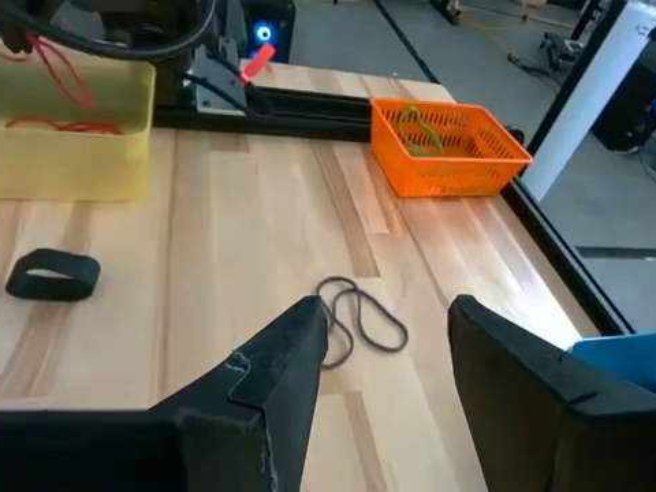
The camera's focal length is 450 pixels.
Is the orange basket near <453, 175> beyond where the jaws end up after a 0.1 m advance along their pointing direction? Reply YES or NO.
YES.
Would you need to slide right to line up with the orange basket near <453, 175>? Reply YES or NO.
YES.
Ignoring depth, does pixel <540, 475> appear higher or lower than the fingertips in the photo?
Lower.
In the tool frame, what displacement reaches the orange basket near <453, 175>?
Right 0.090 m; down 0.039 m; forward 0.344 m.
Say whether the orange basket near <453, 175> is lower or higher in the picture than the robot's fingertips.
Higher.
